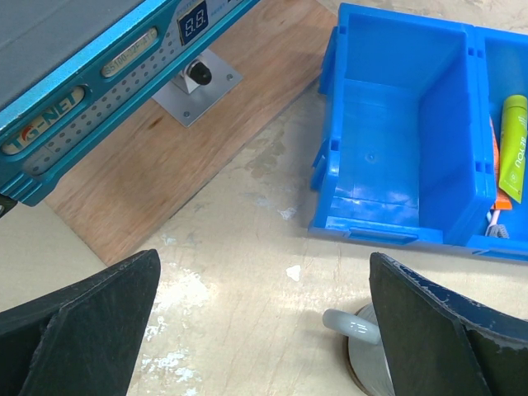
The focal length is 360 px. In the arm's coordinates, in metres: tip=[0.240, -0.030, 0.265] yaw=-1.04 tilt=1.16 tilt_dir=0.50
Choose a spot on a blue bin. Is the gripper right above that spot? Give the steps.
Blue bin: pixel (388, 235)
Where the gripper would land: (252, 295)
Error right in the picture ≈ 0.143 m
Error up in the picture ≈ 0.062 m
Picture right, in the arm's axes = (cos(yaw), sin(yaw)) = (cos(-1.04), sin(-1.04)) = (0.506, -0.862)
Picture up, in the arm's axes = (-sin(yaw), cos(yaw)) = (0.862, 0.506)
Move = error right * picture right + error up * picture up = 0.143 * (0.506, -0.862) + 0.062 * (0.862, 0.506) = (0.126, -0.092) m
New position = tip + move = (0.240, -0.030) + (0.126, -0.092) = (0.366, -0.122) m
Length of the move = sqrt(0.126^2 + (-0.092)^2) = 0.156 m
Lined up (within 0.02 m)? 0.156 >= 0.02, so no
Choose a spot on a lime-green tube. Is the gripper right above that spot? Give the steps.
Lime-green tube: pixel (514, 148)
Where the gripper would land: (252, 295)
Error right in the picture ≈ 0.317 m
Error up in the picture ≈ 0.176 m
Picture right, in the arm's axes = (cos(yaw), sin(yaw)) = (cos(-1.04), sin(-1.04)) = (0.506, -0.862)
Picture up, in the arm's axes = (-sin(yaw), cos(yaw)) = (0.862, 0.506)
Move = error right * picture right + error up * picture up = 0.317 * (0.506, -0.862) + 0.176 * (0.862, 0.506) = (0.312, -0.184) m
New position = tip + move = (0.240, -0.030) + (0.312, -0.184) = (0.552, -0.214) m
Length of the move = sqrt(0.312^2 + (-0.184)^2) = 0.362 m
Lined up (within 0.02 m)? 0.362 >= 0.02, so no
